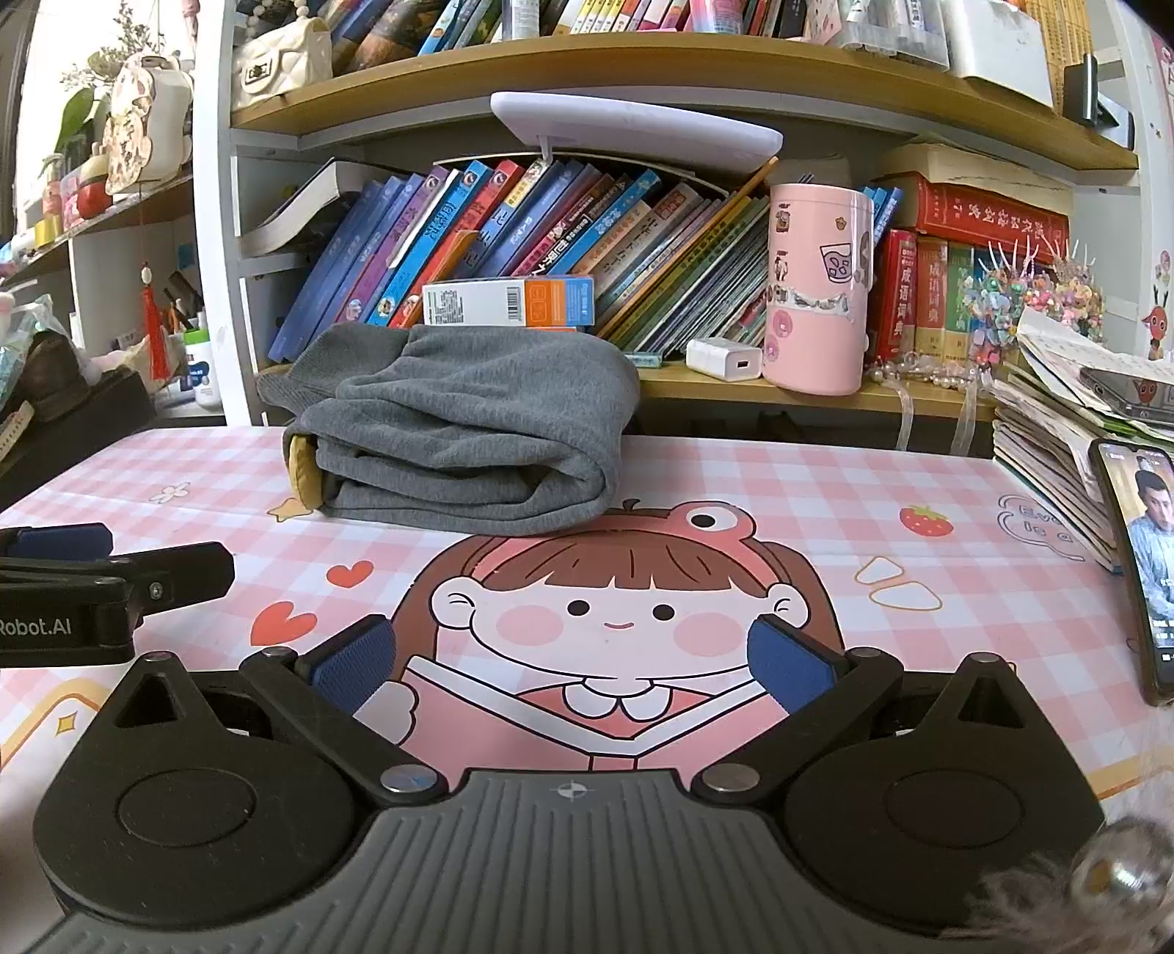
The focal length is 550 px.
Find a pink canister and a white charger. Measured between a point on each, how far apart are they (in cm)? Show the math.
Pink canister: at (814, 285), depth: about 35.5 cm
White charger: at (723, 359), depth: about 41.0 cm
Offset in the image plane: about 7.7 cm
Depth offset = 41.0 - 35.5 = 5.5 cm
Total distance = sqrt(offset in the image plane^2 + depth offset^2) = sqrt(7.7^2 + 5.5^2) = 9.5 cm
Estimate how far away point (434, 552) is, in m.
0.279
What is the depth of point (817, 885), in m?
0.036
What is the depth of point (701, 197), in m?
0.436
